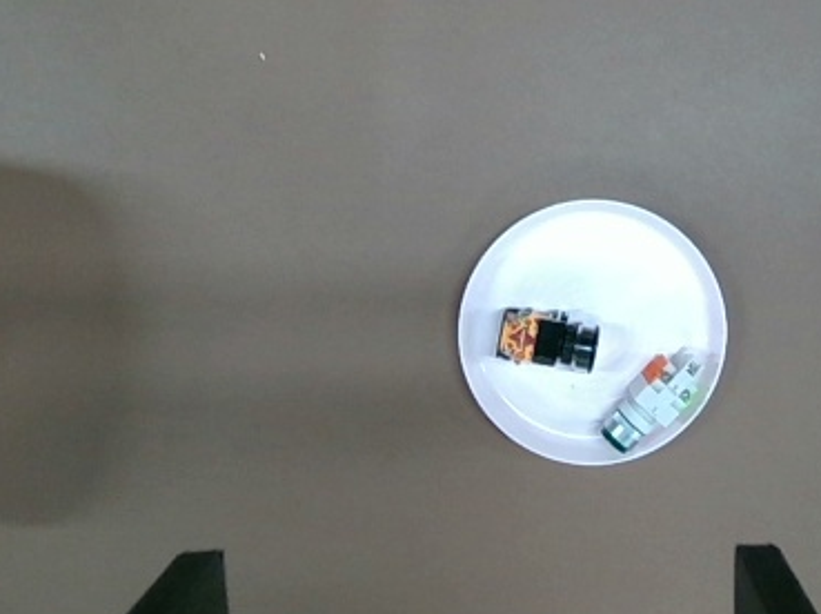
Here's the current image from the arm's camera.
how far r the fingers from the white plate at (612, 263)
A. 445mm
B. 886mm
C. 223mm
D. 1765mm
A
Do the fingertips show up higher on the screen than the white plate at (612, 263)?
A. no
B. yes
A
